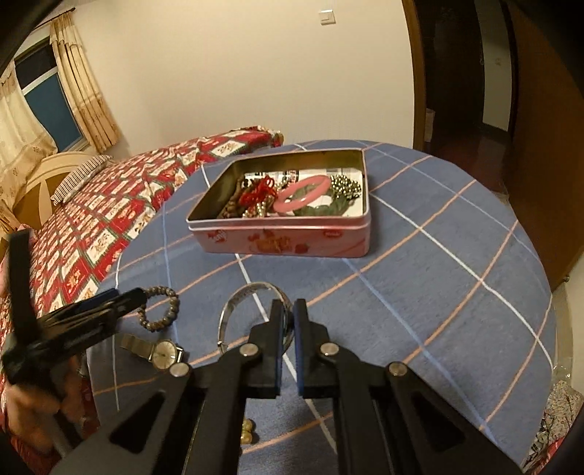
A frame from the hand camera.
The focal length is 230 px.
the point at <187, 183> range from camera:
0.383m
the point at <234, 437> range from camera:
0.041m
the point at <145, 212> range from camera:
0.379m
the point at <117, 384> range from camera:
0.148m
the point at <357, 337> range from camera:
0.154m
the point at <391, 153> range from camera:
0.312m
